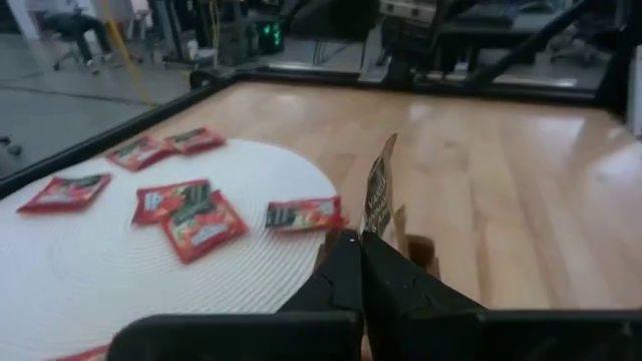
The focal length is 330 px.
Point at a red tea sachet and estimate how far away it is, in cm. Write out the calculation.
Position in the image: (306, 215)
Edge pixels: (267, 218), (340, 212)
Size in pixels = sqrt((340 - 267)^2 + (218 - 212)^2) = 73 px
Real size: about 7.0 cm
Distance = focal length * real size / size in pixels = 330 * 7.0 / 73 = 31.6 cm
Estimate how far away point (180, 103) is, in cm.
59.0
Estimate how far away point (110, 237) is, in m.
0.296
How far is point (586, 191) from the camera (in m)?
0.351
